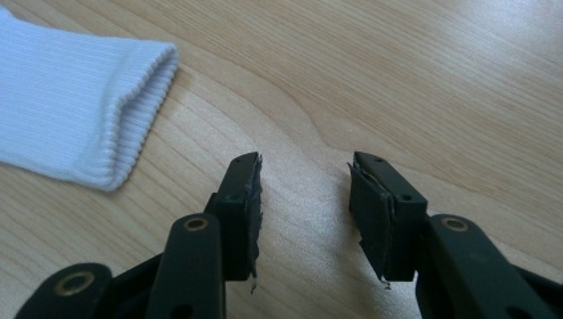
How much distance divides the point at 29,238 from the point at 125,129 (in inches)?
2.15

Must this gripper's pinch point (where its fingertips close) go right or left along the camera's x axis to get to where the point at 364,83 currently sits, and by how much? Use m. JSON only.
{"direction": "right", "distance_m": 0.030}

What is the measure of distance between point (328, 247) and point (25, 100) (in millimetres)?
146

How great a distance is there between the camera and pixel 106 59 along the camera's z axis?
0.133 meters

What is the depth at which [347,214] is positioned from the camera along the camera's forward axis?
11.1cm

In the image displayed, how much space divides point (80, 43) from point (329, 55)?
4.77 inches

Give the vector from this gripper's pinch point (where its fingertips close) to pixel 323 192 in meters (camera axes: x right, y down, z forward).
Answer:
(0.008, 0.006, 0.002)

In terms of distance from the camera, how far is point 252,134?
124 millimetres

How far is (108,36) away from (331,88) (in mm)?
118

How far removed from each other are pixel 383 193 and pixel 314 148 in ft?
0.167

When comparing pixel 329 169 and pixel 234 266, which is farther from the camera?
pixel 329 169

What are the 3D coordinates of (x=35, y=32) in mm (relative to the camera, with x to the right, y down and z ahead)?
(-123, -63, 143)

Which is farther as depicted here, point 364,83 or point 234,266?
point 364,83

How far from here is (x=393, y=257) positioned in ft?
0.235

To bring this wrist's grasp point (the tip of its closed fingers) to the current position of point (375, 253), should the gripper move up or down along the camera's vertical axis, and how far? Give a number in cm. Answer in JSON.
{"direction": "down", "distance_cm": 1.9}

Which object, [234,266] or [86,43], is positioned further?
[86,43]

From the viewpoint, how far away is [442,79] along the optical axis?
0.434 ft

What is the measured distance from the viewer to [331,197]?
0.113 metres

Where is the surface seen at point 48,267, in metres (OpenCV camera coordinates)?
(-0.086, 0.040, 0.106)

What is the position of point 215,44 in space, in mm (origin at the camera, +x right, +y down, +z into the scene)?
(-33, -57, 144)

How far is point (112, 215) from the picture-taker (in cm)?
11.3

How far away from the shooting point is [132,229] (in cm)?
11.1

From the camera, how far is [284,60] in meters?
0.139

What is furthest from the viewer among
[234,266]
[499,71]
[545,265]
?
[499,71]

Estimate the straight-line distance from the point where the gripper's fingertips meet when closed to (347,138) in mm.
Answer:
26

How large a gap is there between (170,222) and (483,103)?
0.143 m

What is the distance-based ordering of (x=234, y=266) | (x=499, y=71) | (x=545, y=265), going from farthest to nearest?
(x=499, y=71), (x=545, y=265), (x=234, y=266)
